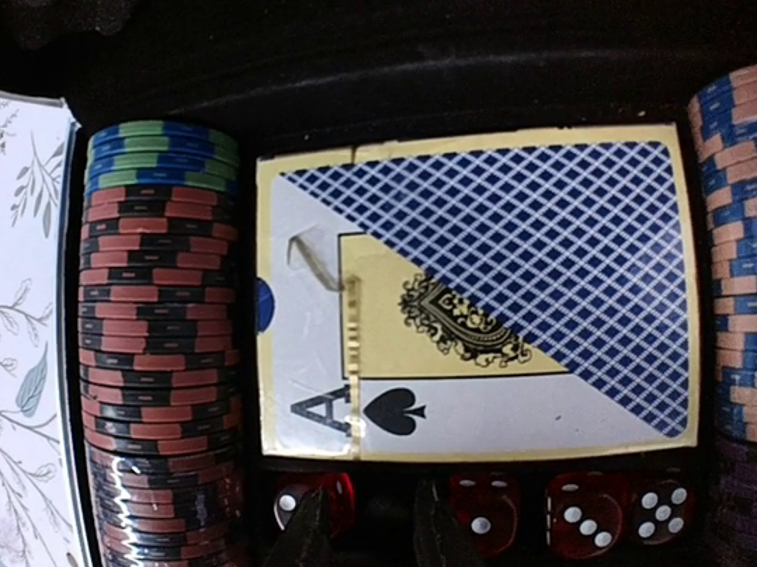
Q1. how far till the fingertips are even with the ace-faced card deck
A1. About 13 mm.

Q2. Is the fingertip distance to the red die at pixel <586, 503> shorter than 90 mm? Write 1 for yes and 0 for no.
A2. 1

Q3. How far should you strafe to line up with the ace-faced card deck?
A3. 19 mm to the right.

Q4. What's the vertical misalignment between the gripper heading and the ace-faced card deck, seen in the wrist cam?
A4. 44 mm up.

